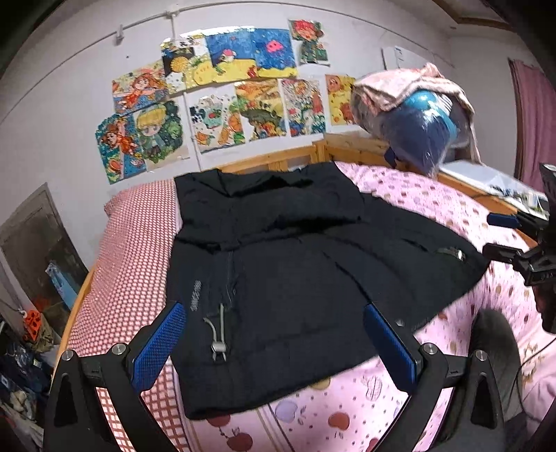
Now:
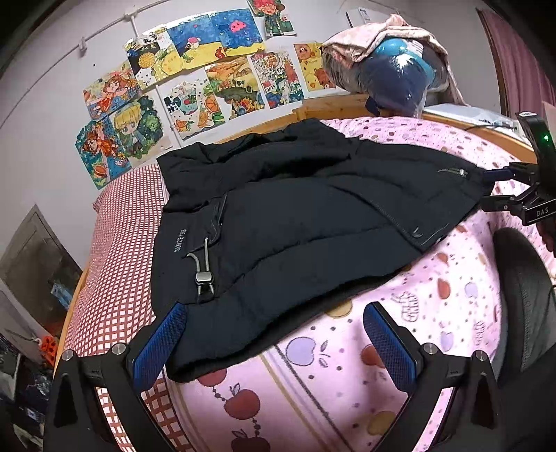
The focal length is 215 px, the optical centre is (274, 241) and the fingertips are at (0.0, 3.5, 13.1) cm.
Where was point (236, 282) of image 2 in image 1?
[246, 356]
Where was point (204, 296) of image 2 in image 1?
[217, 360]
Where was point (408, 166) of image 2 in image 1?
[411, 241]
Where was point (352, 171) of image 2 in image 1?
[358, 242]
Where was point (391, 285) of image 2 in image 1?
[365, 367]
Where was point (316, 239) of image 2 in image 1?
[316, 329]
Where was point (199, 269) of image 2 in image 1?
[215, 338]
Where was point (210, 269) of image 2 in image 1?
[225, 340]
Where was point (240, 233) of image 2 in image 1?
[252, 303]
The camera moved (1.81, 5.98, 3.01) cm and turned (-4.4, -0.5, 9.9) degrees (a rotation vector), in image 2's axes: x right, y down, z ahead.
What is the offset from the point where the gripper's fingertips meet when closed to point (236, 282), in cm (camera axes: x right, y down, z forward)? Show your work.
Match in image 1: (246, 356)
Lens distortion: too large to triangulate
Depth ≈ 13.8 cm
Right of the camera = (x − centre x) × depth ÷ focal length = (236 − 274) × 13.8 ÷ 215 = -2.4 cm
Down from the camera = (y − centre y) × depth ÷ focal length = (282 − 241) × 13.8 ÷ 215 = 2.6 cm
Offset = (right, down, depth) − fingertips = (-2.4, 2.6, 13.8) − (0.0, 3.5, 13.1) = (-2.4, -0.9, 0.7) cm
Between the fingers? maybe
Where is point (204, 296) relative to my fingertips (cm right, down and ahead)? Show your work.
Match in image 1: (217, 360)
Lens distortion: too large to triangulate
Depth ≈ 13.6 cm
Right of the camera ≈ -4.7 cm
Down from the camera ≈ 3.7 cm
Offset = (right, down, depth) − fingertips = (-4.7, 3.7, 13.6) − (0.0, 3.5, 13.1) = (-4.7, 0.2, 0.5) cm
Between the fingers? maybe
